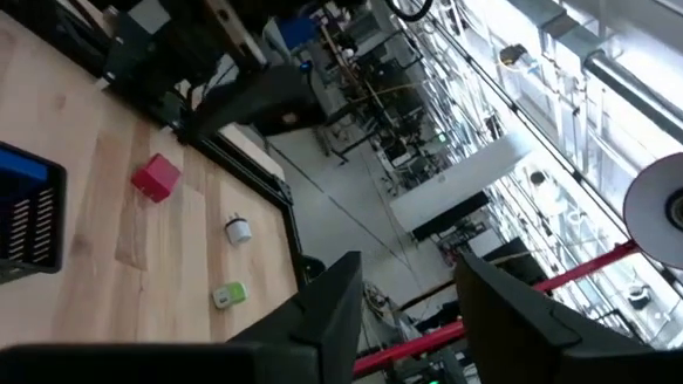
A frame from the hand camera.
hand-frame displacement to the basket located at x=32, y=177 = Left 28.7 cm, down 3.1 cm, forward 19.6 cm
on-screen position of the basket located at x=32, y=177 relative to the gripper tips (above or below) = Above
